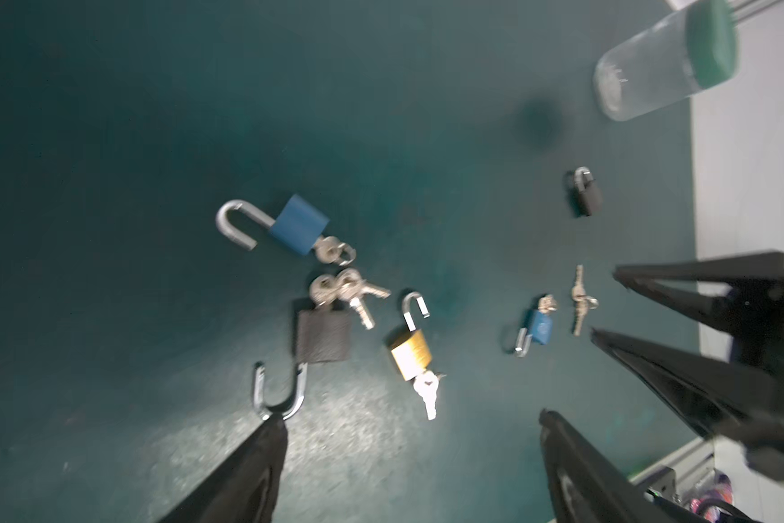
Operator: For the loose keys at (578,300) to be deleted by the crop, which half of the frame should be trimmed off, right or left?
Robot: right
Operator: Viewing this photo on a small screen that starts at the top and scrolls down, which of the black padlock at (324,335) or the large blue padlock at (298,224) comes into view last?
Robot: the black padlock
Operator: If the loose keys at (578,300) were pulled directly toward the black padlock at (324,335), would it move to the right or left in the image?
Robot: left
